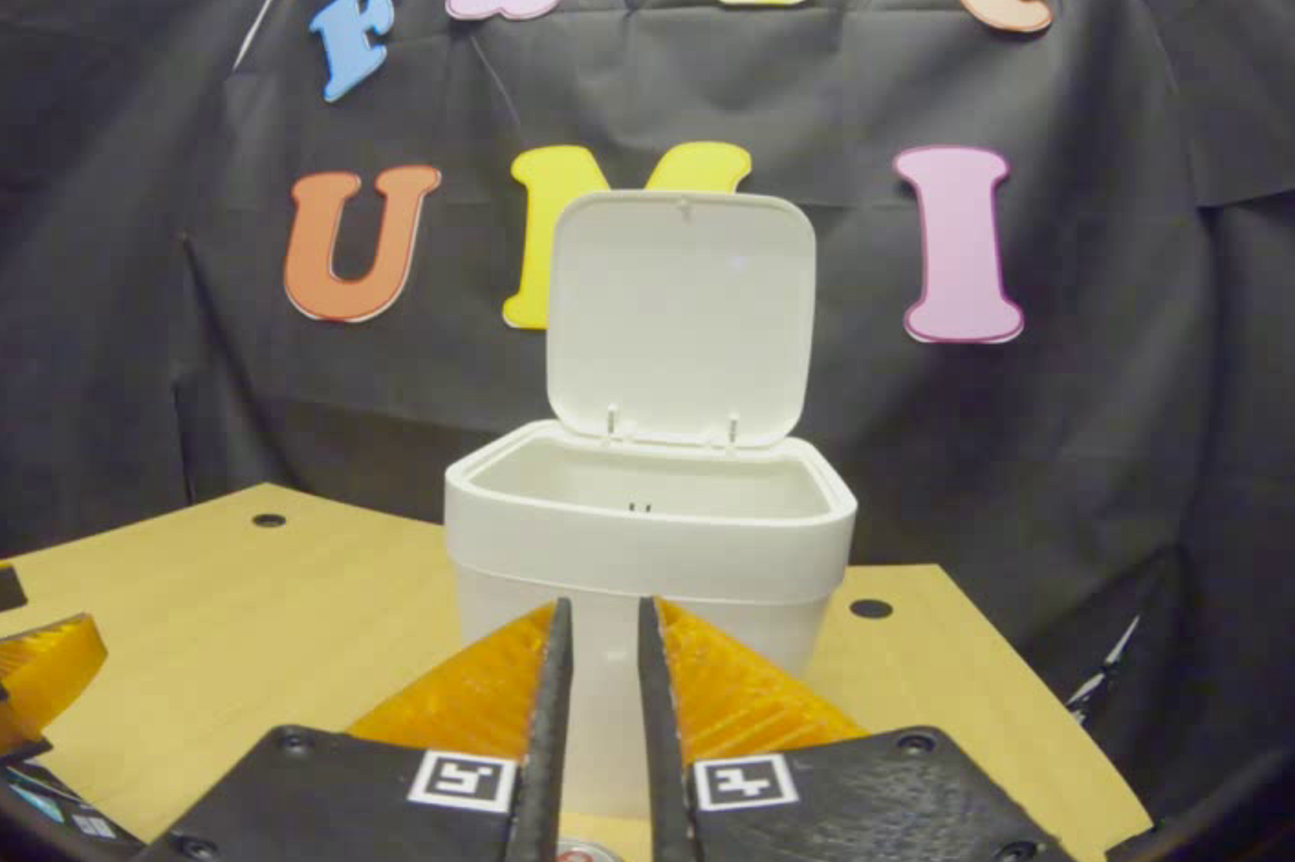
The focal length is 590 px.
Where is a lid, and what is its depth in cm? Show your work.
Position in the image: (676, 341)
Edge pixels: (550, 307), (811, 326)
Size in pixels = √((811 − 550)² + (326 − 307)²) = 262 px
Physical size ≈ 19.4 cm
Distance from the camera = focal length × physical size / size in pixels = 590 × 19.4 / 262 = 43.7 cm
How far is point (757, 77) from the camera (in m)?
0.767
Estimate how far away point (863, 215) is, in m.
0.718
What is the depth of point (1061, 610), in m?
0.600
